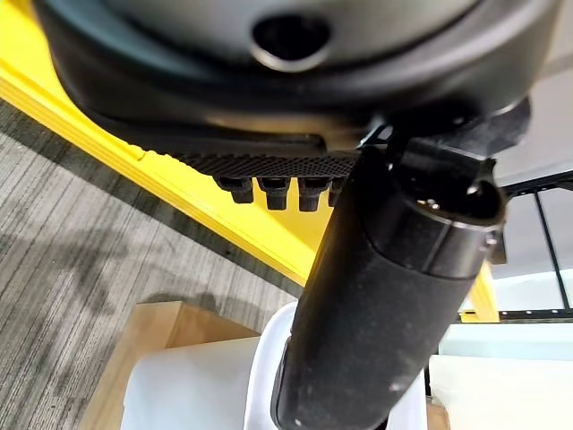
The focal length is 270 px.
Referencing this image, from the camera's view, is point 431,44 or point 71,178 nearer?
point 431,44

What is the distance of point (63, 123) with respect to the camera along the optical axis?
35.0 cm

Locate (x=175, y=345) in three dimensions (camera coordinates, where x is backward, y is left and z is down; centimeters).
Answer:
(-42.1, 19.3, 18.5)

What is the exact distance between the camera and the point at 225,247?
0.74 metres

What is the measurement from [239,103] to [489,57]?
4.3 cm

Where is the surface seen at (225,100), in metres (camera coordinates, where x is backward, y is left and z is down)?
(-0.053, 0.015, -0.024)

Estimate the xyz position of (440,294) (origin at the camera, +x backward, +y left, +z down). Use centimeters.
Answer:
(-6.4, -3.3, 1.6)

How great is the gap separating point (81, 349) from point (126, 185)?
32.0 cm

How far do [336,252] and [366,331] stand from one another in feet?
0.07

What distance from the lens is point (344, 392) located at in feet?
0.27

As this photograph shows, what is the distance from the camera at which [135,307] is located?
0.55 metres

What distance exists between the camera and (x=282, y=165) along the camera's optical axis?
0.09 m

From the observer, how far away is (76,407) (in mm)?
459

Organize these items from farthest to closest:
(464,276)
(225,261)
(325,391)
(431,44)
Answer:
1. (225,261)
2. (325,391)
3. (464,276)
4. (431,44)

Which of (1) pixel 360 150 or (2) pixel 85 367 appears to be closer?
(1) pixel 360 150

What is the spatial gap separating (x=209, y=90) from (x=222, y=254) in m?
0.72

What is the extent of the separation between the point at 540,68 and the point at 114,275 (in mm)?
648

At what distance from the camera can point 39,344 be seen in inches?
17.29

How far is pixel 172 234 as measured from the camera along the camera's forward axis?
2.089ft

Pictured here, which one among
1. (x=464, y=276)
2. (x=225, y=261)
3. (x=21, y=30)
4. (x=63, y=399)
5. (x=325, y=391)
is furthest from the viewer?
(x=225, y=261)

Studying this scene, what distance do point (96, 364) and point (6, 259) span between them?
23.0cm

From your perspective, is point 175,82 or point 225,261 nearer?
point 175,82

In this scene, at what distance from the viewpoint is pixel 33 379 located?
1.393 ft
